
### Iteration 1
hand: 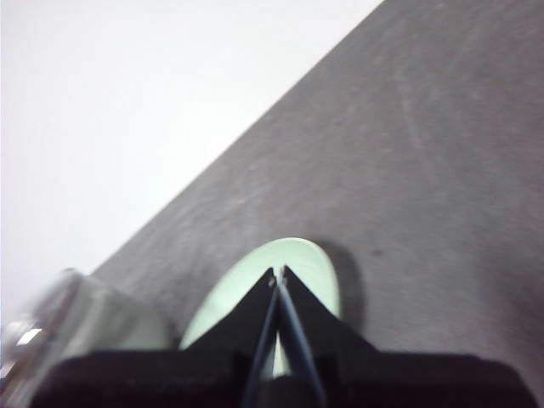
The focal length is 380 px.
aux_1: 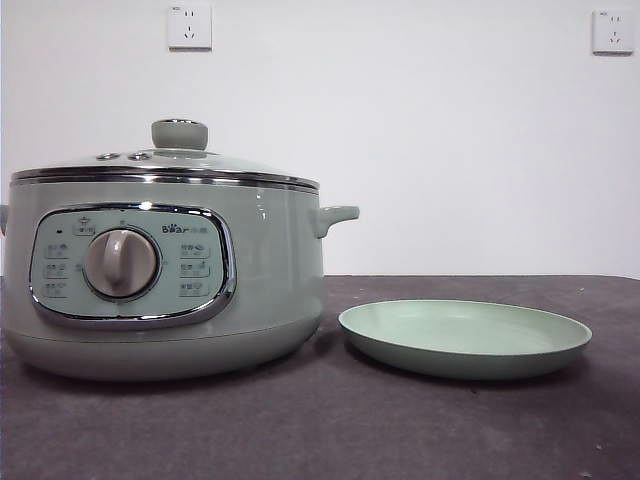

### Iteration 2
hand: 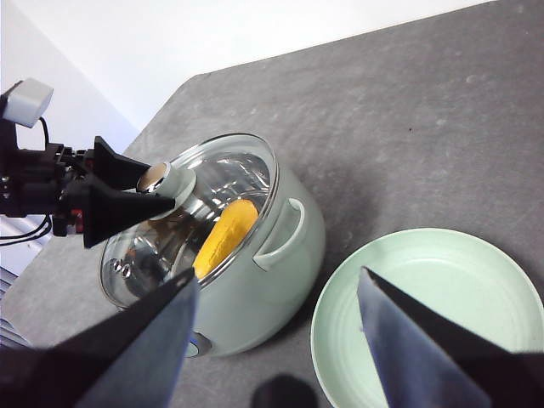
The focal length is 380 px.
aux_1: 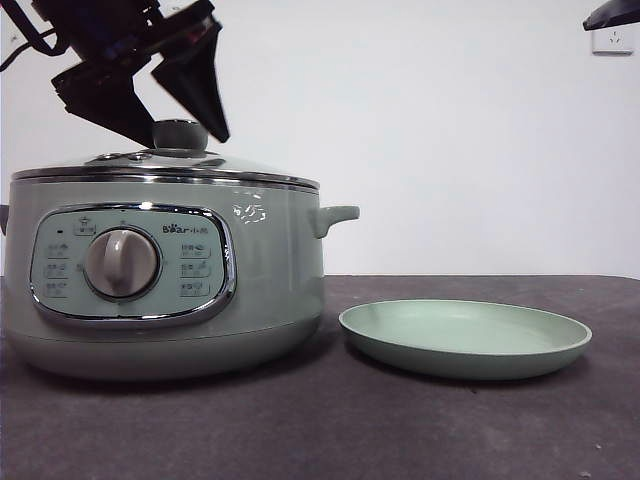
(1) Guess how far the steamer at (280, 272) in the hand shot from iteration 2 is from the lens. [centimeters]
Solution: 37.2 centimeters
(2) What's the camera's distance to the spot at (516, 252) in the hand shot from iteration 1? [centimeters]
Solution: 22.4 centimeters
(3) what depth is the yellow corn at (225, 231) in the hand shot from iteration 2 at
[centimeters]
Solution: 44.9 centimeters
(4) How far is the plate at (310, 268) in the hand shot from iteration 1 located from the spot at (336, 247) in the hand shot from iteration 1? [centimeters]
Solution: 3.1 centimeters
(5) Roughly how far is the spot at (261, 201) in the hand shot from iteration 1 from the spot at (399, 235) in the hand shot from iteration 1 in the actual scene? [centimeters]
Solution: 25.9 centimeters
